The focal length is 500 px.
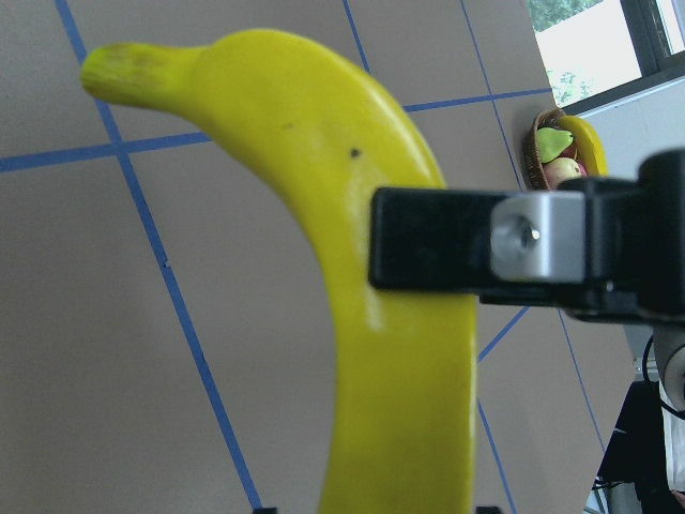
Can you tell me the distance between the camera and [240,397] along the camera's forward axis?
452 mm

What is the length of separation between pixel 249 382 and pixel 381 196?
0.386m

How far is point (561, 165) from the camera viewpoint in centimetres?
104.3

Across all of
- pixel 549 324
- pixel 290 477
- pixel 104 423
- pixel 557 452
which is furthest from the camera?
pixel 549 324

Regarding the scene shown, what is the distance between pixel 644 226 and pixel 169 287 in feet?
1.259

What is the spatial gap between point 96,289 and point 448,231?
34.4cm

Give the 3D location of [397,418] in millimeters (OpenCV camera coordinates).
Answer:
(13, 36, 114)

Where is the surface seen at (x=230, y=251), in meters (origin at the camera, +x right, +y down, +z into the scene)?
(-0.107, -0.008, 0.474)

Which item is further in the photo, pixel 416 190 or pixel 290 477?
pixel 290 477

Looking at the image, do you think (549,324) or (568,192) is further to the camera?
(549,324)

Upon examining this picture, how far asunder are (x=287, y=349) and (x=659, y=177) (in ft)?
1.422

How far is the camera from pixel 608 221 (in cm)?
10.5

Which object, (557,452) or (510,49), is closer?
(557,452)

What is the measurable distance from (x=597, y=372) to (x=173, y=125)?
109.2cm

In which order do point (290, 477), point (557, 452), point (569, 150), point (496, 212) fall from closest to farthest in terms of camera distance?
point (496, 212) < point (290, 477) < point (557, 452) < point (569, 150)

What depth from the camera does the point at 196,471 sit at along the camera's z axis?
40.9 centimetres

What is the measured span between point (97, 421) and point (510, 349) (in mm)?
679

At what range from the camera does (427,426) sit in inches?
4.48

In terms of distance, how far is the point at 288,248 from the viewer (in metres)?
0.528

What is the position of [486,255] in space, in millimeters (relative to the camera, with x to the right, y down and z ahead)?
(31, -1, 107)

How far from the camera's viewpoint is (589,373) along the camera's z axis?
1110mm

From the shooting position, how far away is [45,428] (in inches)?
13.25

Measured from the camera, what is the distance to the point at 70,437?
34.7 centimetres
